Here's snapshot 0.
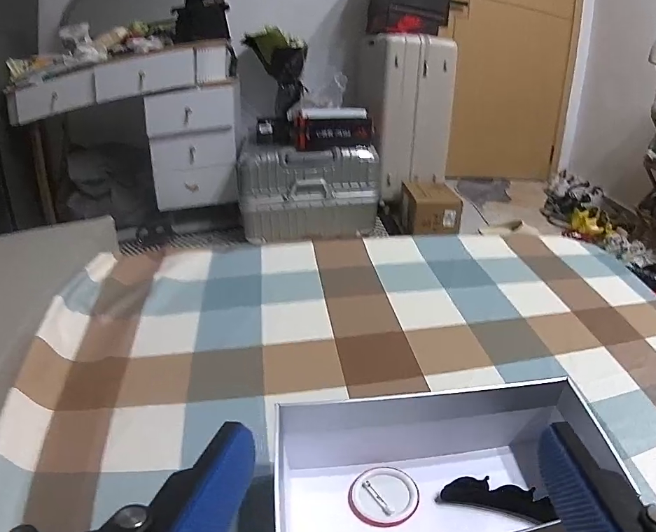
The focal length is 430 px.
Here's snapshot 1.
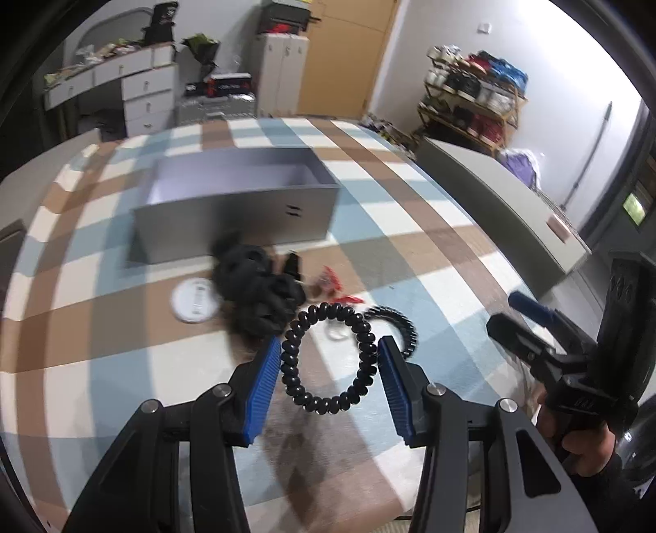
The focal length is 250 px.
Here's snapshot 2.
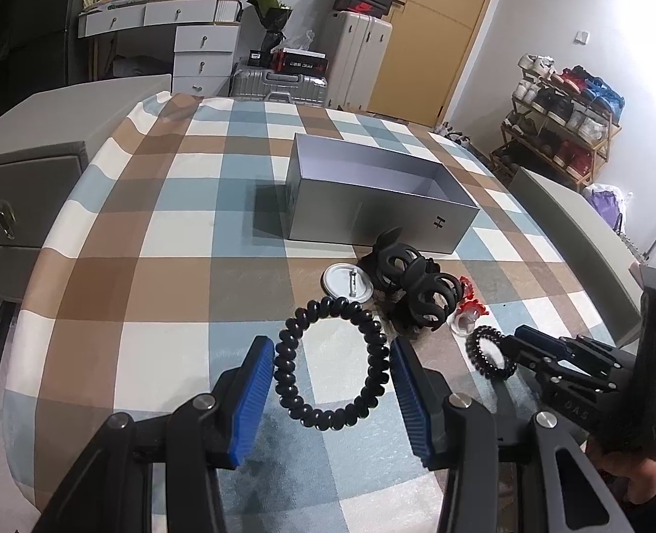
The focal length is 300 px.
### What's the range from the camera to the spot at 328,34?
Roughly 1.458 meters.

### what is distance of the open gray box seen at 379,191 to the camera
Roughly 0.244 meters.

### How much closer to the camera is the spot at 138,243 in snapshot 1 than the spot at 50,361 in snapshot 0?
0.125 meters.

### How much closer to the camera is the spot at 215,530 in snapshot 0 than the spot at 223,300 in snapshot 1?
0.109 meters.

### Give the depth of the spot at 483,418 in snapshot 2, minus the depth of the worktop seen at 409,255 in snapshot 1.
-0.208 meters.

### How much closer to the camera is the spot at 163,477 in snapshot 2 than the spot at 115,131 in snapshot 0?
1.695 meters.

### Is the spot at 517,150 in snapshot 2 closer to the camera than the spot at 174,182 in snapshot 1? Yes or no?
No.

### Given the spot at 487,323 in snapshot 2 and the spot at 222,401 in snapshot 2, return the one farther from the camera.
The spot at 487,323 in snapshot 2.

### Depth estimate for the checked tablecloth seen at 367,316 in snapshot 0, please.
Roughly 0.409 meters.

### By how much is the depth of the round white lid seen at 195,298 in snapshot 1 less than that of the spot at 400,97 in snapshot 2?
1.943 meters.

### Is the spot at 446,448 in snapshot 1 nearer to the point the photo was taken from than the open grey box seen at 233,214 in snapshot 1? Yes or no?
Yes.

